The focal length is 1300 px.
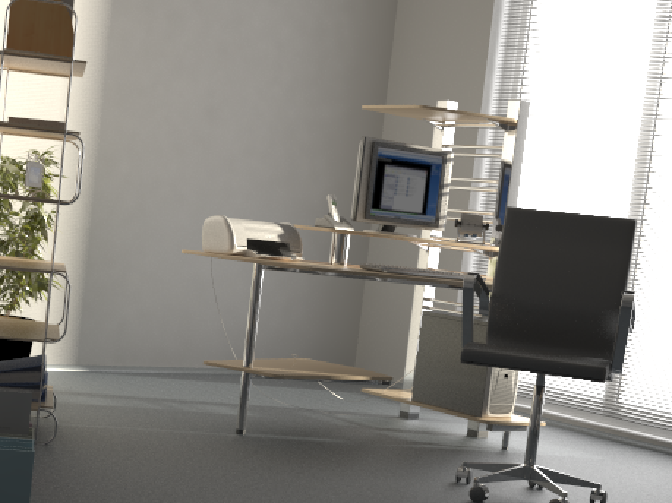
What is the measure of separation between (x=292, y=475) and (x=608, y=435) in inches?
96.6

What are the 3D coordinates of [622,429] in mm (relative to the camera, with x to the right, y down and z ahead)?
(1441, 897, 6569)

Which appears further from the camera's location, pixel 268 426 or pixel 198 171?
pixel 198 171

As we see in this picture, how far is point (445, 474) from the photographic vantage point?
16.3 ft

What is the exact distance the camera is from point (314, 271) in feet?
17.7

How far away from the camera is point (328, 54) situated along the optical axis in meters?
7.67

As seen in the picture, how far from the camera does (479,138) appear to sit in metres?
7.39

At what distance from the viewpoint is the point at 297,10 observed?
24.6 feet

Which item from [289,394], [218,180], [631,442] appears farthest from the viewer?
[218,180]

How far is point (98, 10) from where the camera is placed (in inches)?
263

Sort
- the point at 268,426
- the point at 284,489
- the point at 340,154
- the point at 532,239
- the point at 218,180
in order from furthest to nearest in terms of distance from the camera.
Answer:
the point at 340,154, the point at 218,180, the point at 268,426, the point at 532,239, the point at 284,489

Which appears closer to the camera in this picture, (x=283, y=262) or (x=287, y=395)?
(x=283, y=262)

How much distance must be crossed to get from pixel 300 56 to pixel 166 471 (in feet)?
12.1

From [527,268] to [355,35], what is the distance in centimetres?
323

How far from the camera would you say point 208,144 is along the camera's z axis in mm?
7183

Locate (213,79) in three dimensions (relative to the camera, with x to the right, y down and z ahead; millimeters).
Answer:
(-677, -940, 7169)

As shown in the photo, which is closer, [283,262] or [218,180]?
[283,262]

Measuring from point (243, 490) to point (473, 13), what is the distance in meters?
4.04

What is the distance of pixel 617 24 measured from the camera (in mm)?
6788

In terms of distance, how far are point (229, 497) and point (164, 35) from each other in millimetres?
3505

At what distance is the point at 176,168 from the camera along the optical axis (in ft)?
23.2

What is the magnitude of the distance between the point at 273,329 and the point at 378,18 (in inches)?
77.7

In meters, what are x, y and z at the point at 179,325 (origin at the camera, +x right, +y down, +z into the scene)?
(-0.87, 0.41, 7.15)
